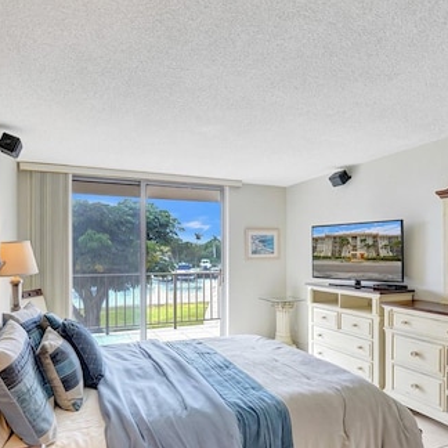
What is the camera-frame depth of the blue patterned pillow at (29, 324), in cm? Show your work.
Edge pixels: (2, 314), (40, 342)
Real size across the view ~ 26.1 cm
Size in pixels = sqrt((40 - 2)**2 + (342 - 314)**2) = 47 px
Focal length ~ 360 px
Depth = focal length * real size / size in pixels = 360 * 26.1 / 47 = 199.9 cm
